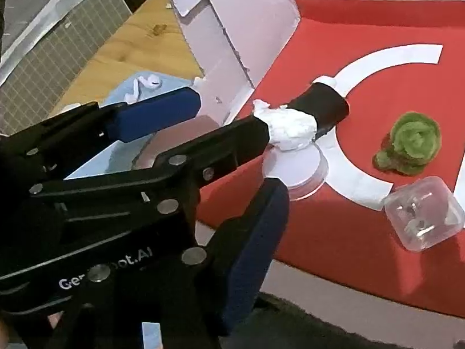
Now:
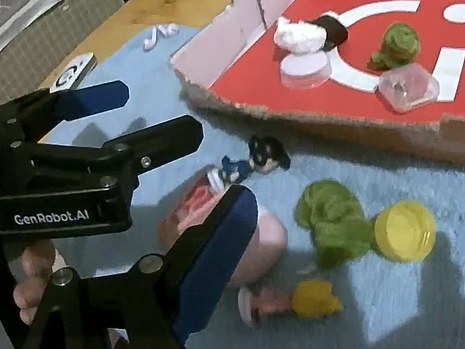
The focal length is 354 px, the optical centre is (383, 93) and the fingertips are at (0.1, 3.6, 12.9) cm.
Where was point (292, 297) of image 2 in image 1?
out of view
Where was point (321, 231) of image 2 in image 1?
out of view
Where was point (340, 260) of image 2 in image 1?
out of view
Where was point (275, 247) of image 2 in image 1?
out of view
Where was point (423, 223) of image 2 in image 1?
out of view
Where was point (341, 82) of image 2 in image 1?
[340, 191]
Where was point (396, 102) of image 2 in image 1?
[407, 239]
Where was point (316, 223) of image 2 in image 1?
out of view
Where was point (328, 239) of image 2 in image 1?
out of view
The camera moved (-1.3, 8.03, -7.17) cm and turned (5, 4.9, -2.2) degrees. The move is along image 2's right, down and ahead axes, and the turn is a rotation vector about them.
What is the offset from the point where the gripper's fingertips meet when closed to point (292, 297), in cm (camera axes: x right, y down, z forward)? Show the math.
Same point in image 1: out of view, so can't triangulate
Depth by eye ≈ 14.5 cm
Right of the camera ≈ -4.4 cm
Down from the camera ≈ 9.8 cm
Offset = (right, down, depth) − fingertips = (-4.4, 9.8, 14.5) − (0.1, 3.6, 12.9) = (-4.5, 6.2, 1.6) cm
Is that point where the fingertips would close? no
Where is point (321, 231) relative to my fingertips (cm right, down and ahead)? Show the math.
Same point in image 1: out of view, so can't triangulate
Depth by eye ≈ 15.8 cm
Right of the camera ≈ -3.0 cm
Down from the camera ≈ 6.6 cm
Offset = (right, down, depth) − fingertips = (-3.0, 6.6, 15.8) − (0.1, 3.6, 12.9) = (-3.1, 3.0, 2.9) cm
Is that point where the fingertips would close? no
